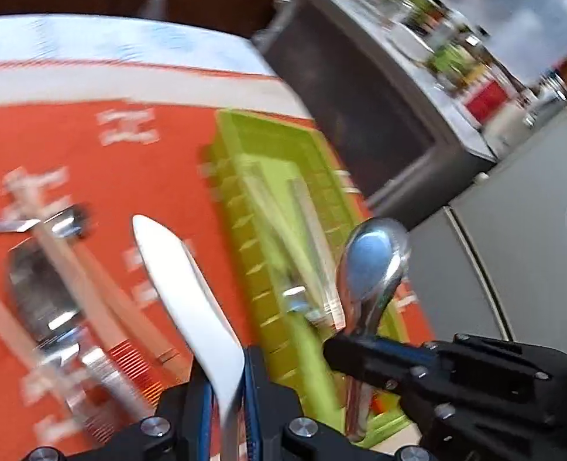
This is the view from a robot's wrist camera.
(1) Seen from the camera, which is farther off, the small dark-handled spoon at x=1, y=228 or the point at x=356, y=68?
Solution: the point at x=356, y=68
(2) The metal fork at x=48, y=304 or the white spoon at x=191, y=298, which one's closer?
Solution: the white spoon
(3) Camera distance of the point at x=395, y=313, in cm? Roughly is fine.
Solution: 30 centimeters
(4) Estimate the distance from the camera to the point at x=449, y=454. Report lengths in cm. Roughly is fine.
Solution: 9 centimeters
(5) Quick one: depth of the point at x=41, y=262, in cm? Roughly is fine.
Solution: 18 centimeters
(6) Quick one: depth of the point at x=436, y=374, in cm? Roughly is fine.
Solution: 13 centimeters
